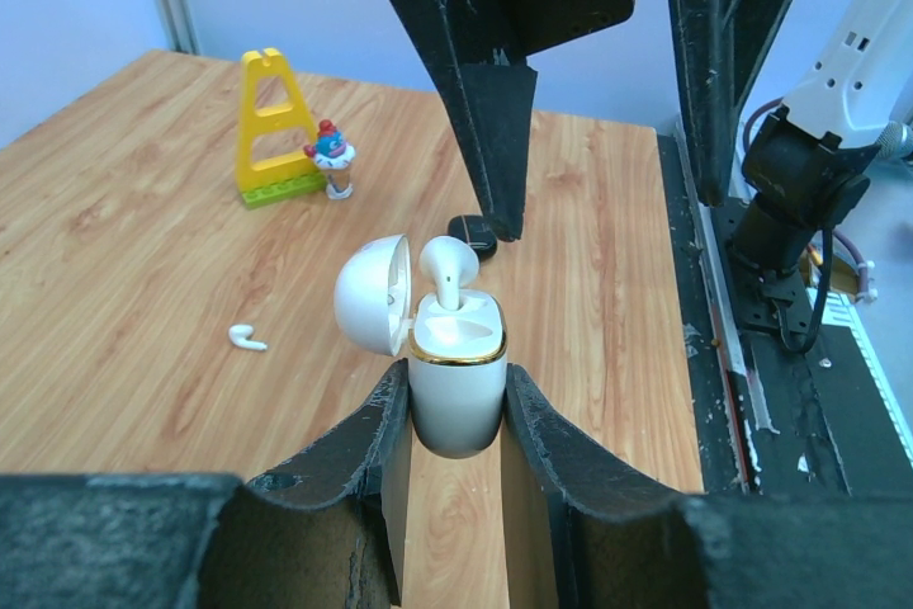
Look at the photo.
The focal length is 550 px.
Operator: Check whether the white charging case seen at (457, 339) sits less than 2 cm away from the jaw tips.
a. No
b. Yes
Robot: a.
